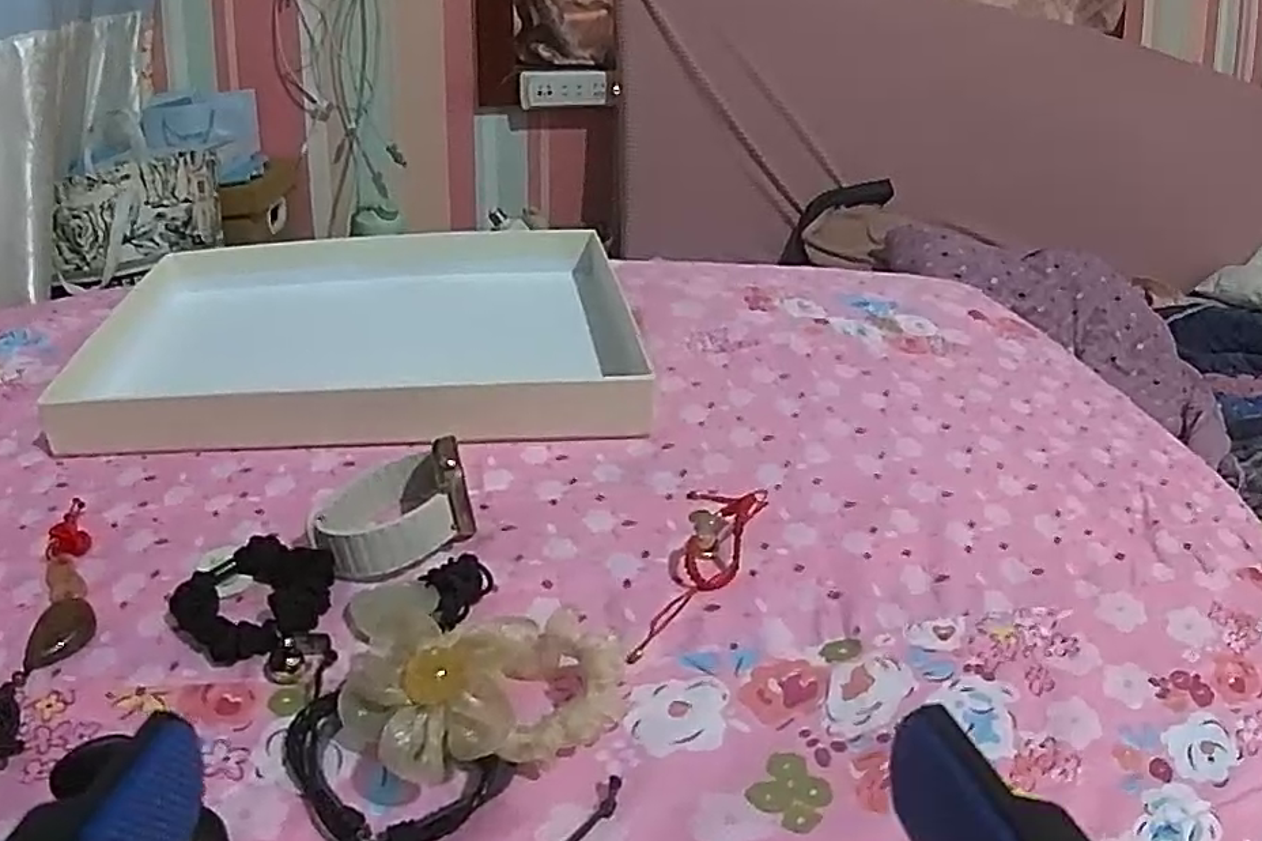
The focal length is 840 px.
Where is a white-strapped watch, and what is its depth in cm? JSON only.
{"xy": [430, 509], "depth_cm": 33.3}
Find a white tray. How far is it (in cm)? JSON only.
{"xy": [490, 331], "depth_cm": 53.9}
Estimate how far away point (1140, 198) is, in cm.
137.5
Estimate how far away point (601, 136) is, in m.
1.39
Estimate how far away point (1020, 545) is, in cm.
34.6
